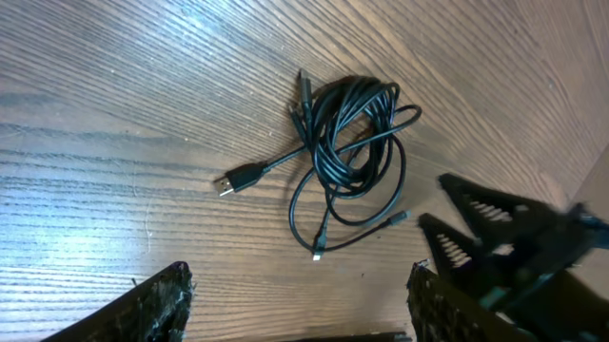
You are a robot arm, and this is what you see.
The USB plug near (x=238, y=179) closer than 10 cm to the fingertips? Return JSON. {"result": false}
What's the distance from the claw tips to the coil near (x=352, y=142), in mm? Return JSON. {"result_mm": 219}
